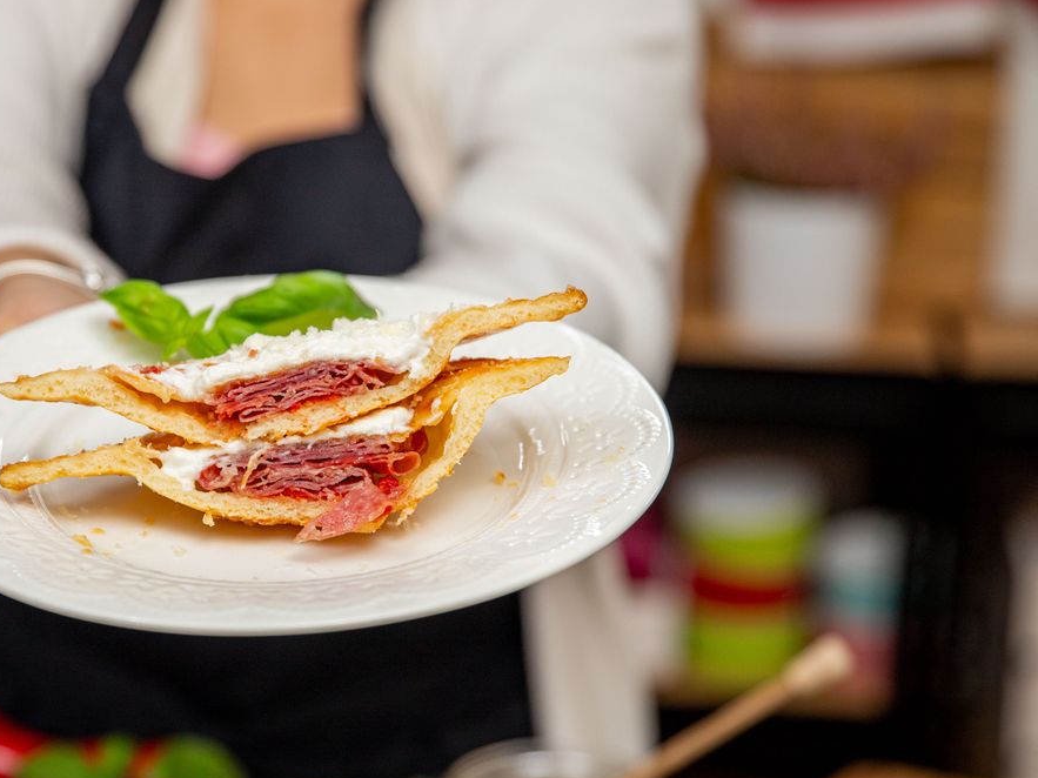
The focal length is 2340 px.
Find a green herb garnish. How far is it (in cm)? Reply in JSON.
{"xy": [238, 316], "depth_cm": 86.6}
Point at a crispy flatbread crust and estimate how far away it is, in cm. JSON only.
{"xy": [300, 418], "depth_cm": 83.7}
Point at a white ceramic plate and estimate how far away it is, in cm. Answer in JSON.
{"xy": [262, 572], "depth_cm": 76.7}
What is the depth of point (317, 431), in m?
0.842
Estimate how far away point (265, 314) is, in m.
0.858
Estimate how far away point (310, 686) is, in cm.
128.1
